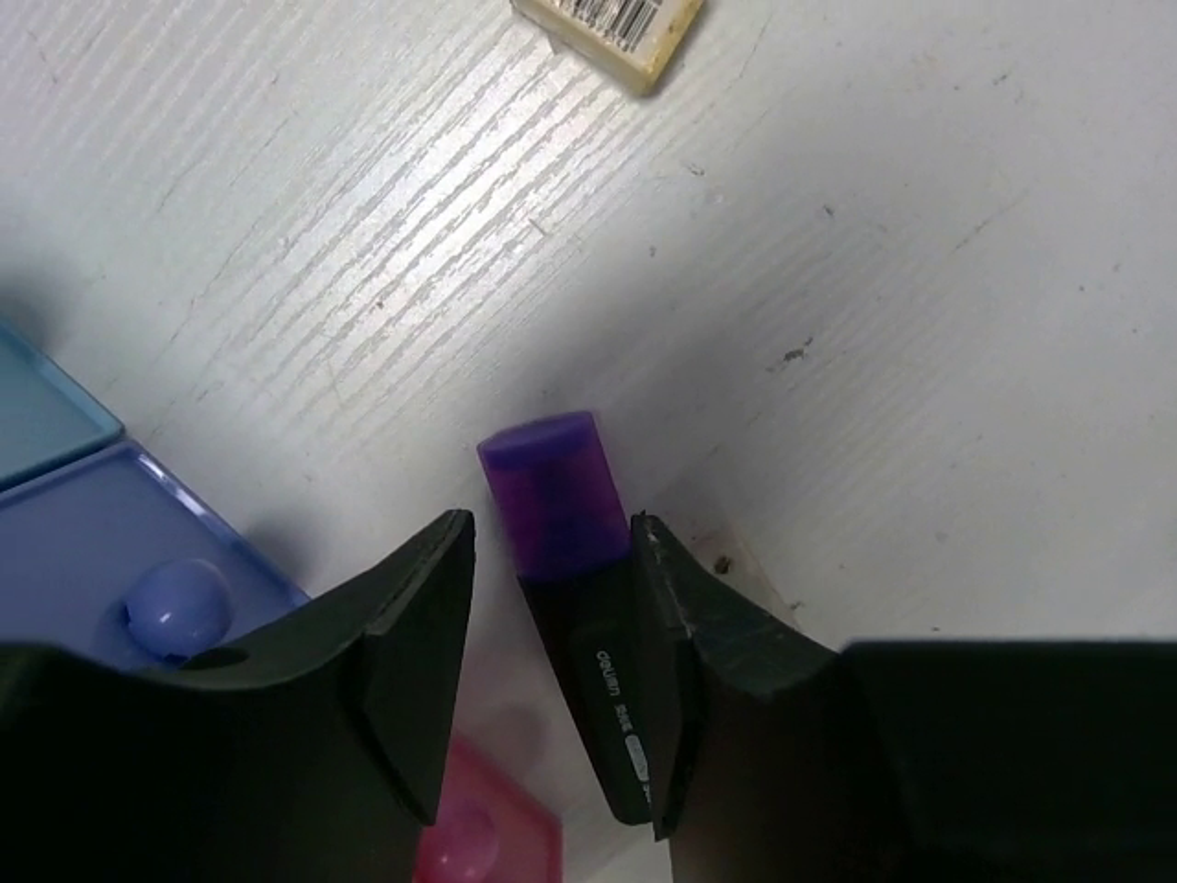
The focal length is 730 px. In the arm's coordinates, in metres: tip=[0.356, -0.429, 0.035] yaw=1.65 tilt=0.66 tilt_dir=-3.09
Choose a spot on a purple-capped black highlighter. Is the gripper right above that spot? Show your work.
Purple-capped black highlighter: at (554, 486)
Where the gripper would land: (549, 520)
Error right in the picture: about 0.002 m
Error up in the picture: about 0.007 m
Picture right, in the arm's axes = (cos(yaw), sin(yaw)) = (cos(1.65), sin(1.65)) = (-0.079, 0.997)
Picture up, in the arm's axes = (-sin(yaw), cos(yaw)) = (-0.997, -0.079)
Move = error right * picture right + error up * picture up = 0.002 * (-0.079, 0.997) + 0.007 * (-0.997, -0.079) = (-0.007, 0.001) m
Target = tip + move = (0.356, -0.429) + (-0.007, 0.001) = (0.349, -0.428) m
Distance to move = sqrt((-0.007)^2 + 0.001^2) = 0.007 m
Lined up (within 0.02 m)? 0.007 < 0.02, so yes
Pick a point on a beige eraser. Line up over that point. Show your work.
Beige eraser: at (607, 28)
Where the gripper would land: (549, 520)
Error right in the picture: about 0.013 m
Error up in the picture: about 0.094 m
Picture right, in the arm's axes = (cos(yaw), sin(yaw)) = (cos(1.65), sin(1.65)) = (-0.079, 0.997)
Picture up, in the arm's axes = (-sin(yaw), cos(yaw)) = (-0.997, -0.079)
Move = error right * picture right + error up * picture up = 0.013 * (-0.079, 0.997) + 0.094 * (-0.997, -0.079) = (-0.095, 0.006) m
Target = tip + move = (0.356, -0.429) + (-0.095, 0.006) = (0.261, -0.423) m
Distance to move = sqrt((-0.095)^2 + 0.006^2) = 0.095 m
Lined up already (within 0.02 m)? 0.095 >= 0.02, so no
